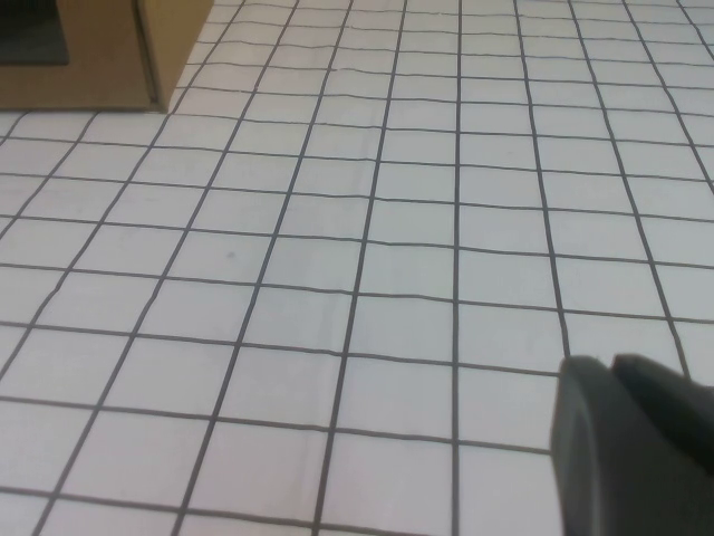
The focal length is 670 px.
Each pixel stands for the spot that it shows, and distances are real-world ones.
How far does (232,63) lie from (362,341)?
0.991ft

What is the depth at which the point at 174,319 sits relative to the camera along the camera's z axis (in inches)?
12.33

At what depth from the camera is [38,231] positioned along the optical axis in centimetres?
36.5

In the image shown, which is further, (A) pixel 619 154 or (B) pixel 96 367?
(A) pixel 619 154

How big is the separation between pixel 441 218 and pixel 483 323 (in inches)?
3.16

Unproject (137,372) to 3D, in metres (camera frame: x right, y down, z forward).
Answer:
(-0.090, 0.042, 0.290)

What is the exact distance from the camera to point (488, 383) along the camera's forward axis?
0.925 feet

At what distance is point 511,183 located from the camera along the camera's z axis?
15.39 inches

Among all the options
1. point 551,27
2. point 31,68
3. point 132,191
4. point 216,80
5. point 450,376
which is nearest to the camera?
point 450,376

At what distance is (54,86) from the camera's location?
1.456 feet

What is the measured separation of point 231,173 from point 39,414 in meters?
0.183

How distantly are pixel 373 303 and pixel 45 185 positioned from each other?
21.4 centimetres

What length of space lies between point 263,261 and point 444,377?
0.114 metres

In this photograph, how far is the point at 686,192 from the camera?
0.381 metres

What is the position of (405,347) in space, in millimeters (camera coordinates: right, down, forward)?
(25, 32, 298)

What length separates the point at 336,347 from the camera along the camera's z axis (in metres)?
0.299

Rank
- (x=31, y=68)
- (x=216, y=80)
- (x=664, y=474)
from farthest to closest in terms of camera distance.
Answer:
(x=216, y=80) → (x=31, y=68) → (x=664, y=474)

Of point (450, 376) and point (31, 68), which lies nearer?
point (450, 376)

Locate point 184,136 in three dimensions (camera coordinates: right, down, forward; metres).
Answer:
(-0.105, -0.090, 0.437)

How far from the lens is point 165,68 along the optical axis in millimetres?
458

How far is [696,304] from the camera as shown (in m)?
0.315

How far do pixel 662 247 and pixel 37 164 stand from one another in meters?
0.360

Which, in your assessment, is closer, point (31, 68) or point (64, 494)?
point (64, 494)
